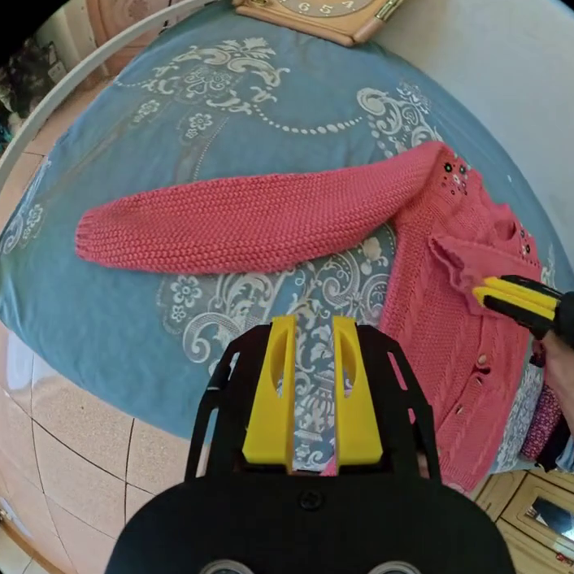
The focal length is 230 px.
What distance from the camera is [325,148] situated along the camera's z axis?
335mm

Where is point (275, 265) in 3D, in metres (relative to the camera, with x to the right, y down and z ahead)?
(-0.015, -0.028, 0.291)

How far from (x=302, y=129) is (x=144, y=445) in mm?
1175

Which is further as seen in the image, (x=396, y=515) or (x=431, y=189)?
(x=431, y=189)

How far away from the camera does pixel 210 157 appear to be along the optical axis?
0.301 metres

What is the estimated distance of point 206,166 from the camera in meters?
0.299

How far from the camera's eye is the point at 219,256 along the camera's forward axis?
27.0cm

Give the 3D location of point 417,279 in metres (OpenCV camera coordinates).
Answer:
(0.209, -0.019, 0.330)

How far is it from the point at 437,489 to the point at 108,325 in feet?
1.176

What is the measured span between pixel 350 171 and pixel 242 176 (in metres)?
0.159

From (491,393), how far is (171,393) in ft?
2.072

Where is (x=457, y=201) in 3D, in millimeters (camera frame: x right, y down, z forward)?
(314, -179, 345)

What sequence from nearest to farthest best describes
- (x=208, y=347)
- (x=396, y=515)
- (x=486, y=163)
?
1. (x=396, y=515)
2. (x=208, y=347)
3. (x=486, y=163)

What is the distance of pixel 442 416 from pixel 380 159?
48.6 cm

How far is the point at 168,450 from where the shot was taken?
73.3cm

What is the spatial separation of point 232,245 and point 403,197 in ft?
0.830

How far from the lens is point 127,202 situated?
0.260 metres

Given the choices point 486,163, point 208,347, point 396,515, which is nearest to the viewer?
point 396,515

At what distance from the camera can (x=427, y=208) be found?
1.097 feet

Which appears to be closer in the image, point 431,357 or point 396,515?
point 396,515

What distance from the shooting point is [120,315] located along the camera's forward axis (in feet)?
0.850

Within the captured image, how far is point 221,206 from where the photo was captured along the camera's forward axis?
0.287m
